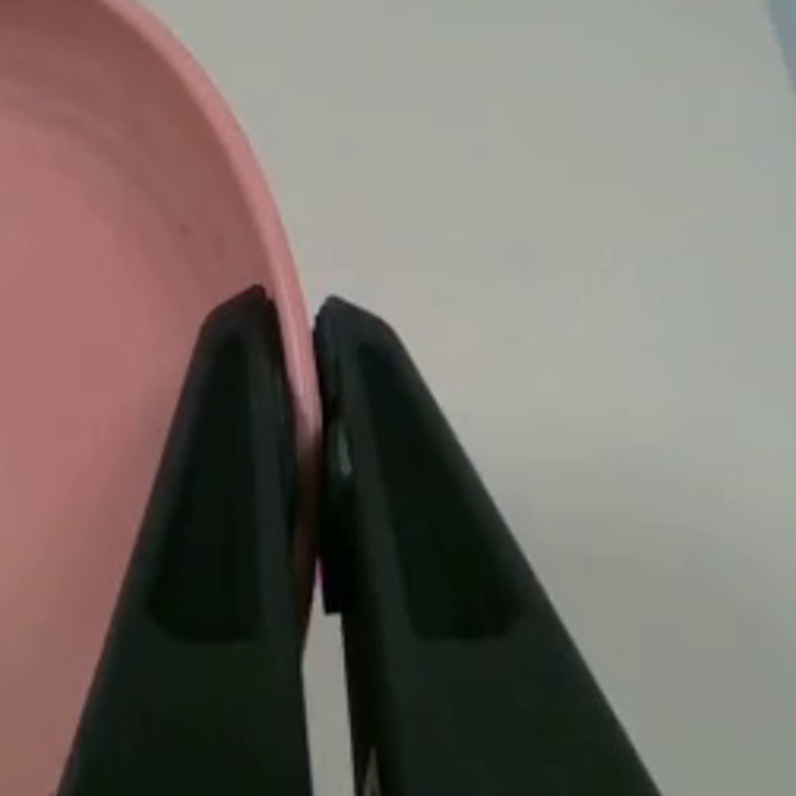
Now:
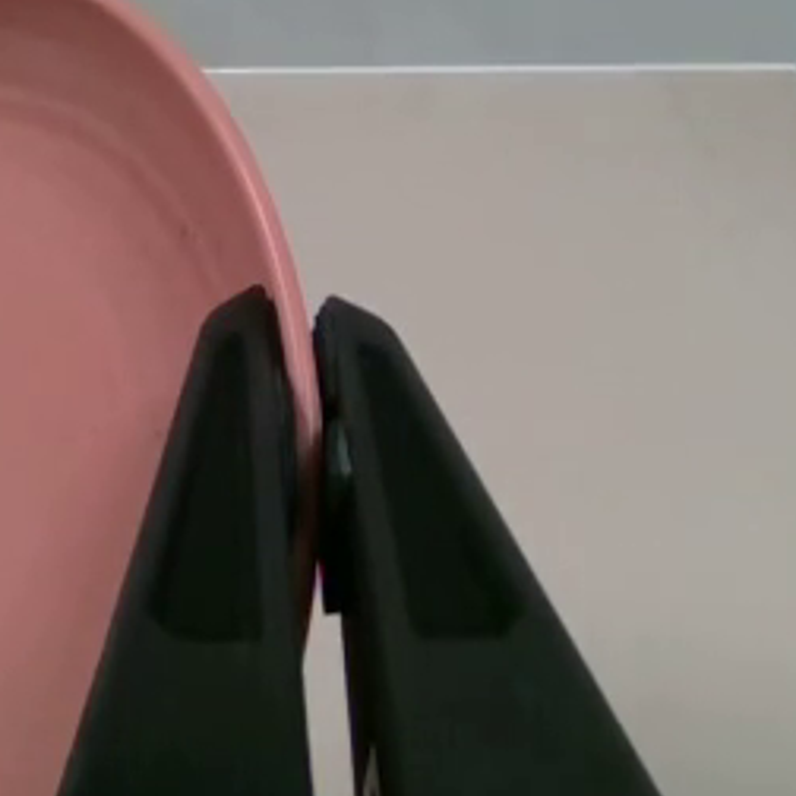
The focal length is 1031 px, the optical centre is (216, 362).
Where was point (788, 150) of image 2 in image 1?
out of view
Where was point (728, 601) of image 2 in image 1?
[670, 457]
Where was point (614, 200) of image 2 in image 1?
[535, 26]
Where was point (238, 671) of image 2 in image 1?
on the gripper
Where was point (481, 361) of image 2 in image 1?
[397, 215]
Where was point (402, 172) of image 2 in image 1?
[304, 12]
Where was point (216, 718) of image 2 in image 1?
on the gripper
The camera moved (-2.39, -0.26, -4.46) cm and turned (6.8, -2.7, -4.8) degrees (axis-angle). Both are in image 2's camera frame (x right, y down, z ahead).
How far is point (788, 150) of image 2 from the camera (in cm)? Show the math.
Match in image 1: out of view, so can't triangulate
Estimated depth: about 56.5 cm
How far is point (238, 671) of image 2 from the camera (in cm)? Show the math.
Match in image 1: it moves with the camera, so can't triangulate
Estimated depth: about 7.6 cm
